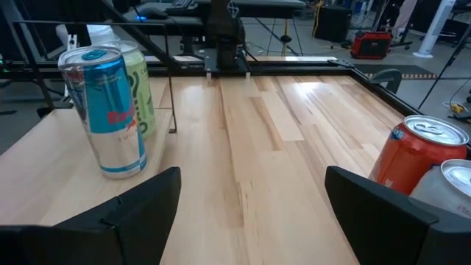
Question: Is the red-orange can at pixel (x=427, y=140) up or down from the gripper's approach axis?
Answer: The gripper should go down.

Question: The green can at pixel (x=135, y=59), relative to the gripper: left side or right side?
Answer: Left!

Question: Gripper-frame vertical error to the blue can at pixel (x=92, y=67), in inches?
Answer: Move the gripper 1.5 inches up.

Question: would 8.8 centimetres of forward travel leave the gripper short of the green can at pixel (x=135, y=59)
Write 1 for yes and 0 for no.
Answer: 1

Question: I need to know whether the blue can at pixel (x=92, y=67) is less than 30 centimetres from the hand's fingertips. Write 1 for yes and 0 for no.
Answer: 1

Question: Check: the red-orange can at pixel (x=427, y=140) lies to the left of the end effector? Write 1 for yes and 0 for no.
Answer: 0

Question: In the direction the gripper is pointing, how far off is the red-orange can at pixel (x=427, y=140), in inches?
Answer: Around 4.5 inches forward.

